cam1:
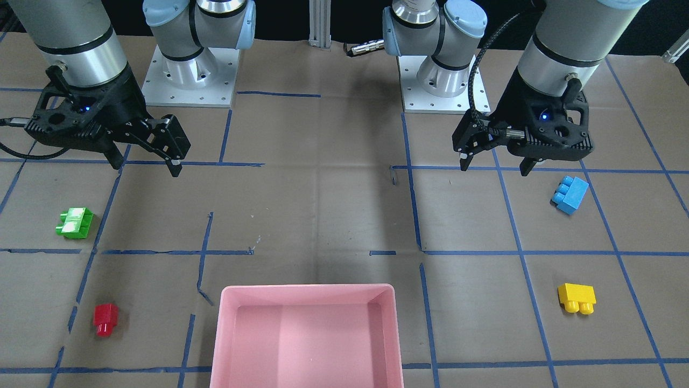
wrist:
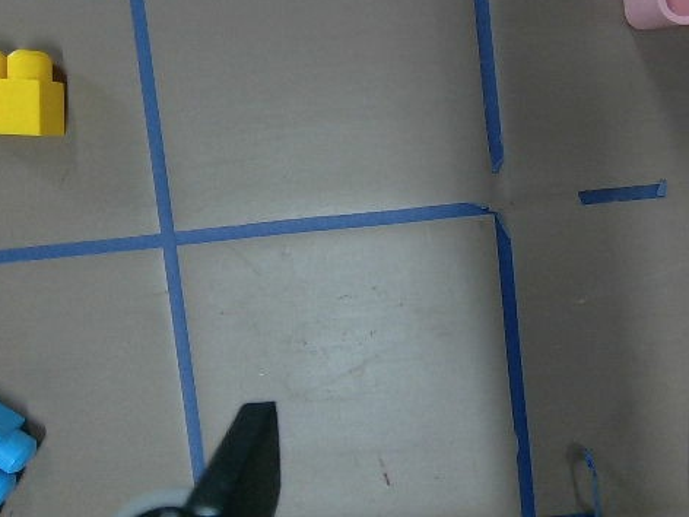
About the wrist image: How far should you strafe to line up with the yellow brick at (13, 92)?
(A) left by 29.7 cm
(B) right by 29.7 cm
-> A
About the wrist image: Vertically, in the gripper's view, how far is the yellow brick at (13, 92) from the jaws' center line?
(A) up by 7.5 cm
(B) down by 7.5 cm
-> A
